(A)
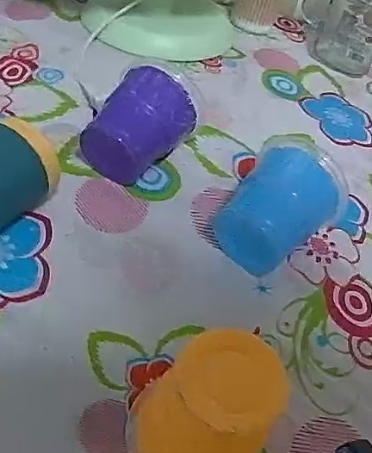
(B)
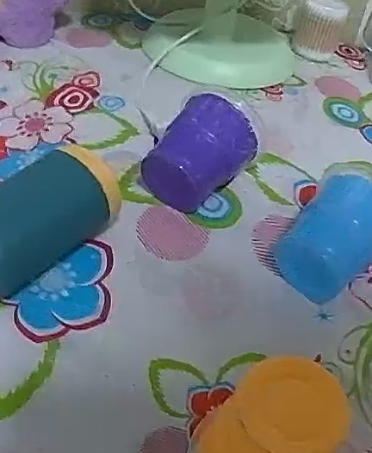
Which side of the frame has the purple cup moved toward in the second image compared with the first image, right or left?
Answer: Right.
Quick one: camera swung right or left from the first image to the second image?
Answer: Left.
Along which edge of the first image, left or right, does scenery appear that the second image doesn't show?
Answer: Right.
